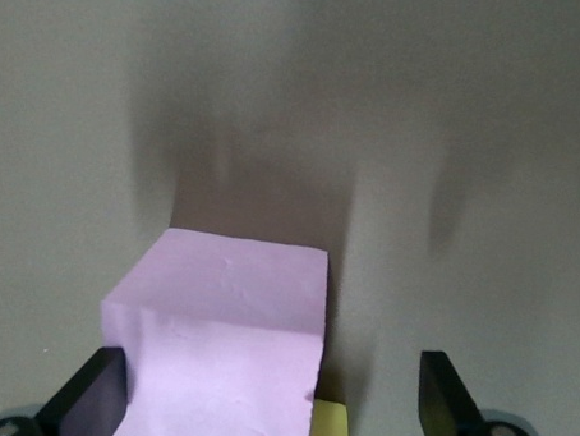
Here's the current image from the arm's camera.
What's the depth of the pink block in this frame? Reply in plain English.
The camera's distance to the pink block comes out to 5.5 inches.
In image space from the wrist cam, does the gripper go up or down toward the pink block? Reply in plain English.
As shown by the wrist cam, the gripper reaches the pink block in aim by moving up.
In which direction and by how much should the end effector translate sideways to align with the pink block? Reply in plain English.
The left-right offset of the pink block with respect to the end effector is 0.6 inches to the left.
